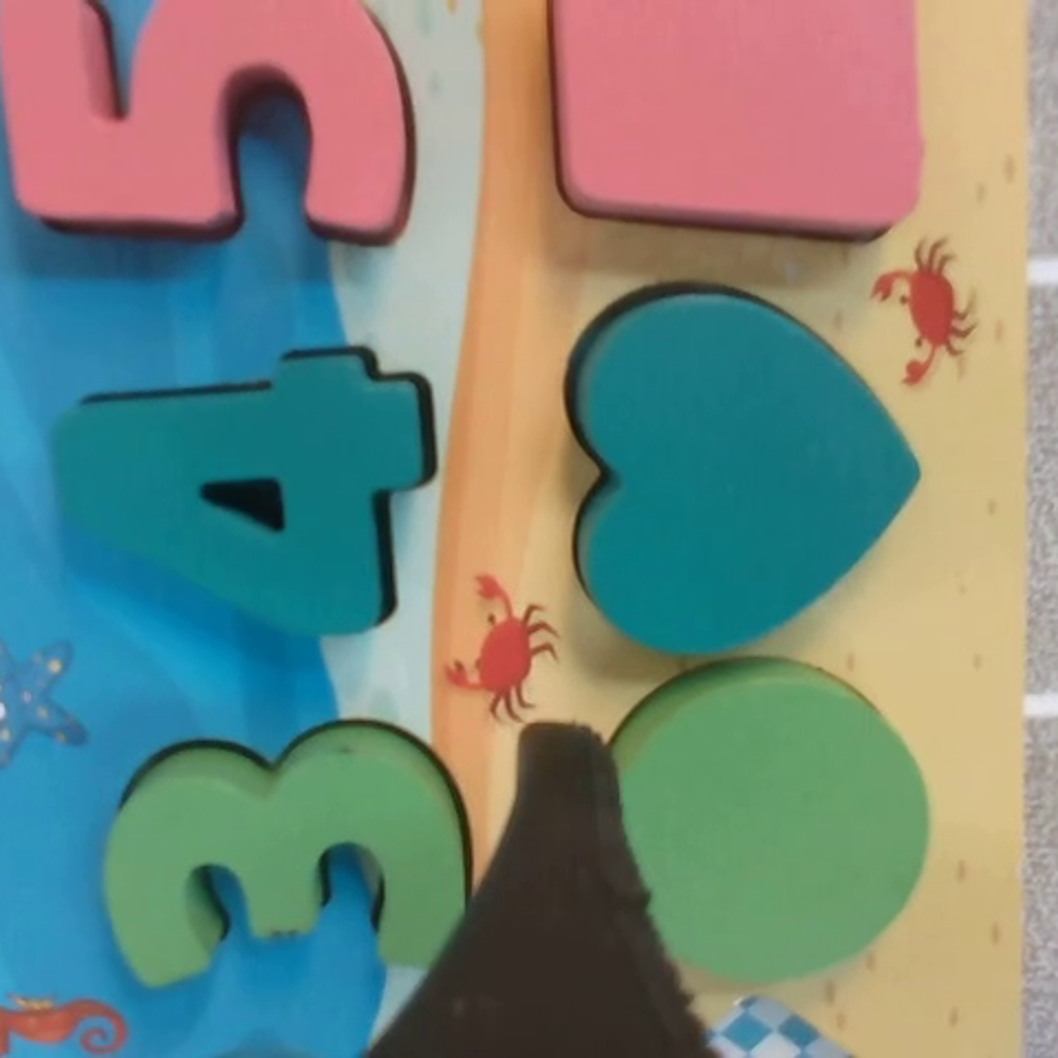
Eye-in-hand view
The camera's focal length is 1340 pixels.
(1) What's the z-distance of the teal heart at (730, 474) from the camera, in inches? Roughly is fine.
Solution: Approx. 5 inches.
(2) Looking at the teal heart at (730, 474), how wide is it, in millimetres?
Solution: Approx. 36 millimetres.
